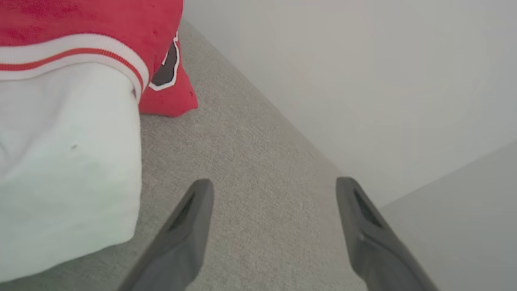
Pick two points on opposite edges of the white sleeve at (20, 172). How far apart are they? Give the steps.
True size ≈ 8.6 cm
Opposite edges: (7, 80), (36, 273)
Size in pixels = √((36 − 7)² + (273 − 80)²) = 195 px
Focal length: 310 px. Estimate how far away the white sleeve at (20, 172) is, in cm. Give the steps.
Distance = focal length × true size ÷ size in pixels = 310 × 8.6 ÷ 195 = 13.7 cm
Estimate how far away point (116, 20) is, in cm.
16.0
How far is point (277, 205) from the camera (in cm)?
28.0
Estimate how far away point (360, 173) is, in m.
0.700
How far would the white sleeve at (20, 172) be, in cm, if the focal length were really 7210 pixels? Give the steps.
Distance = focal length × true size ÷ size in pixels = 7210 × 8.6 ÷ 195 = 318.0 cm
